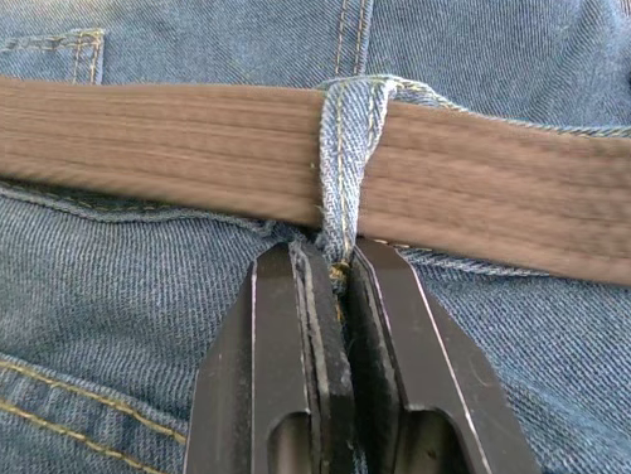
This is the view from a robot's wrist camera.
**Question:** Which is further into the scene, the spot at pixel (375, 332) or the spot at pixel (110, 314)?
**Answer:** The spot at pixel (110, 314)

**Question:** From the camera's point of view, is the spot at pixel (529, 64) or the spot at pixel (578, 201) farther away?
**Answer:** The spot at pixel (529, 64)

**Question:** How far into the scene is the spot at pixel (391, 208), counting from the camera?
**Answer:** 9.8 centimeters

**Question:** Give me the range from the camera to the spot at pixel (142, 342).
**Answer:** 9.7 centimeters

